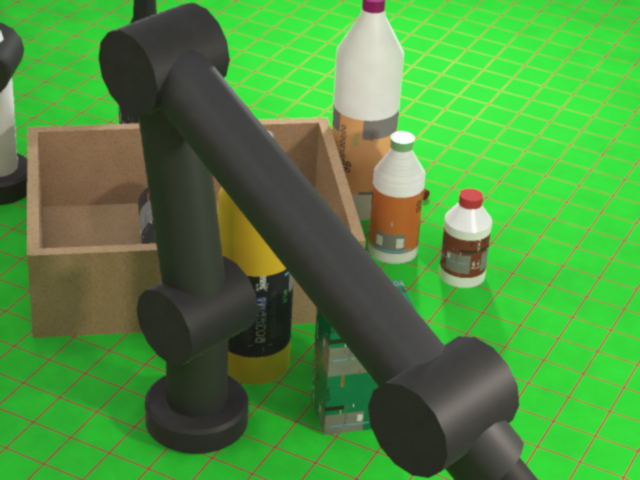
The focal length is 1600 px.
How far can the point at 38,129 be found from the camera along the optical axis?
82.87 inches

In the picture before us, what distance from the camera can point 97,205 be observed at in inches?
85.61

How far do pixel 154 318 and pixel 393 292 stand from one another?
38.4 centimetres

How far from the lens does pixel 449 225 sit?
6.640 feet

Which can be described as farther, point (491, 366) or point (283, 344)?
point (283, 344)

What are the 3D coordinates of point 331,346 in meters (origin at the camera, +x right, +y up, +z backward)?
(0.012, -0.115, -1.737)

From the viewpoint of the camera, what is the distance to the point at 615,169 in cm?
232.5

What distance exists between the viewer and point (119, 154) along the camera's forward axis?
7.010 ft

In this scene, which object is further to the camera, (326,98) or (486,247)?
(326,98)

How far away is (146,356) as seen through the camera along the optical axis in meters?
1.911

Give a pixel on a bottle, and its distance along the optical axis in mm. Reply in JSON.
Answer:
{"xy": [366, 99], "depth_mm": 2078}

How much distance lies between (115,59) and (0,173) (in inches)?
25.00

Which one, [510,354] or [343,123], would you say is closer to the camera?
[510,354]

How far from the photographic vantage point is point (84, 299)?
191.0 cm

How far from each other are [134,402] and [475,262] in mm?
484

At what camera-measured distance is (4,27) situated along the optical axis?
2.101 m

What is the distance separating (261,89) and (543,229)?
53.7cm

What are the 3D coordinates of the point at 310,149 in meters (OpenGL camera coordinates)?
(-0.013, 0.123, -2.177)
